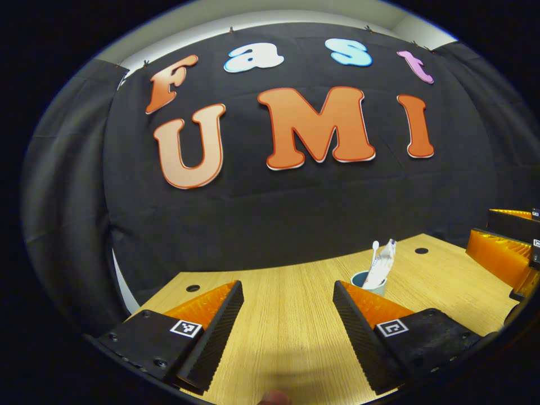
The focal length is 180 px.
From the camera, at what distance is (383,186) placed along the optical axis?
0.476 meters

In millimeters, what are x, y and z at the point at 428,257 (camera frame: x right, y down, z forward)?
(382, 152, 291)

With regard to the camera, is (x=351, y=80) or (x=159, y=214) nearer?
(x=351, y=80)

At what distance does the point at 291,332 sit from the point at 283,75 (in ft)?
2.276

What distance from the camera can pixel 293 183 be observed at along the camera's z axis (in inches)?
19.16

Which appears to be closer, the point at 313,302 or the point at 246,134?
the point at 313,302

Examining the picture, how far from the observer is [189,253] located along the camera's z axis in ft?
1.825

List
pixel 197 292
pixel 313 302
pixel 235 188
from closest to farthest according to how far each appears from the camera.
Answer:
pixel 313 302
pixel 197 292
pixel 235 188

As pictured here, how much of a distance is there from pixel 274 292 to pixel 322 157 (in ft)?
1.316

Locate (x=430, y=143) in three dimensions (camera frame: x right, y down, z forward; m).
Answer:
(0.516, -0.229, 0.380)

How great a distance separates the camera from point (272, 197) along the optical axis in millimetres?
499

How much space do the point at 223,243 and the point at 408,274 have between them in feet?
1.700

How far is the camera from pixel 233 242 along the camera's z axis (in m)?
0.537

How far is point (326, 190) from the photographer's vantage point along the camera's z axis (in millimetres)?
487

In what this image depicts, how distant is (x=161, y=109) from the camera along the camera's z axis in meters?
0.440

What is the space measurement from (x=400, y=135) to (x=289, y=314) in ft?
2.083

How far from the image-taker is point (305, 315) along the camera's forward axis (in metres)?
0.253

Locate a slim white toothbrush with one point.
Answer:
(374, 248)
